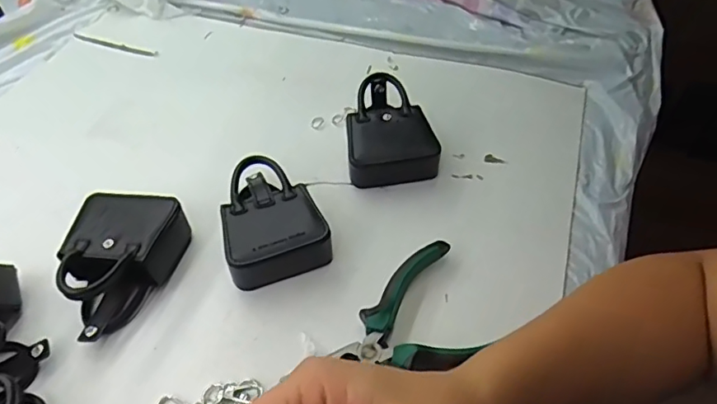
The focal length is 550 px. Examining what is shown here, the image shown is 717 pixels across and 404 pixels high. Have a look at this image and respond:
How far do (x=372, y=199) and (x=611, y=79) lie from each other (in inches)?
11.19

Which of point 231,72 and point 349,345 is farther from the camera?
point 231,72

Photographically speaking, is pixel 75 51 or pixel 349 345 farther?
pixel 75 51

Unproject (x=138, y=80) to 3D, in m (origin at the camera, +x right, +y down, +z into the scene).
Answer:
(-0.235, -0.129, 0.585)

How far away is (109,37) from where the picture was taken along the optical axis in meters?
0.63

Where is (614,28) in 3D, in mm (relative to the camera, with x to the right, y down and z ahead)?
(285, -193, 612)

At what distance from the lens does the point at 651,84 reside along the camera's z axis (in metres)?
0.60

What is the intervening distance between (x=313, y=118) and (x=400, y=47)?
0.467ft

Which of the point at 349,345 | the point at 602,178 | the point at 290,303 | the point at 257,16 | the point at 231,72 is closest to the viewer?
the point at 349,345

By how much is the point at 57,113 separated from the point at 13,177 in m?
0.09

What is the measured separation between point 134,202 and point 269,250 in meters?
0.12

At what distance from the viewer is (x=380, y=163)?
45.0 cm

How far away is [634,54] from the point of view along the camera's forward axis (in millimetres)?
584

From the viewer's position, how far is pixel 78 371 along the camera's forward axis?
0.37 meters

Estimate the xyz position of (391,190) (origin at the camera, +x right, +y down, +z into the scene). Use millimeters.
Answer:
(29, -10, 473)

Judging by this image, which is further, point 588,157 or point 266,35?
point 266,35

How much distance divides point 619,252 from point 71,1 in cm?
64.5

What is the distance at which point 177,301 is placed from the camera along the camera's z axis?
40.3 centimetres

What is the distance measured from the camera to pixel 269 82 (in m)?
0.56

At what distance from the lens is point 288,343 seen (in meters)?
0.38

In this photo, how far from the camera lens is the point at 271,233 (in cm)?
40.0

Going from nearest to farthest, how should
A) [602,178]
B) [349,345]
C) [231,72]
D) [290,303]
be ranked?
[349,345]
[290,303]
[602,178]
[231,72]

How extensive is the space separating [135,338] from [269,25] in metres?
0.39
